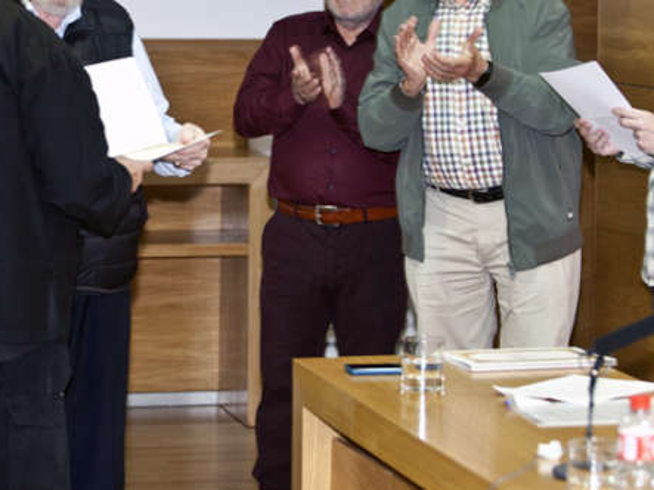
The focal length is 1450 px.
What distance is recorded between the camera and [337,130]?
168 inches

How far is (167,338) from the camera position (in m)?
6.18

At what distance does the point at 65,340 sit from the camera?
2794 mm

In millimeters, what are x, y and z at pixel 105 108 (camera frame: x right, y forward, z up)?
(-500, 3241, 308)

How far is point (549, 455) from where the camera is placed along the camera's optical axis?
240cm

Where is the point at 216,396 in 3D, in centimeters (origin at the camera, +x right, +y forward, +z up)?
(-48, 627, -65)

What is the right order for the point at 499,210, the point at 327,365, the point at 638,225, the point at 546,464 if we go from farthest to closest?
1. the point at 638,225
2. the point at 499,210
3. the point at 327,365
4. the point at 546,464

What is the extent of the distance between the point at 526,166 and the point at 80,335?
49.8 inches

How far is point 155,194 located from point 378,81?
87.8 inches

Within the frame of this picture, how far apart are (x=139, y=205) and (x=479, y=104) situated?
3.53 feet

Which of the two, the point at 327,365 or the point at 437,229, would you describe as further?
the point at 437,229

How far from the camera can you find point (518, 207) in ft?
12.7

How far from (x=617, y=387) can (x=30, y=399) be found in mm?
1124

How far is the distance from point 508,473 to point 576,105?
5.15ft

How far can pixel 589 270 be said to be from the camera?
636 cm

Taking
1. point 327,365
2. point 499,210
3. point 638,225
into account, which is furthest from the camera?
point 638,225

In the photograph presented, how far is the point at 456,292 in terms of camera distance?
13.3 feet

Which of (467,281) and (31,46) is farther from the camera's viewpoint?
(467,281)

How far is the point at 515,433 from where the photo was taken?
2579mm

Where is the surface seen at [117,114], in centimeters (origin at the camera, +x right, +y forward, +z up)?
(-47, 325, 29)

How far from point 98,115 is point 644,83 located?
2550 mm

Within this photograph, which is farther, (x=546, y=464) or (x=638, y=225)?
(x=638, y=225)

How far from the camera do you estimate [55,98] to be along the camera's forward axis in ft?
8.52
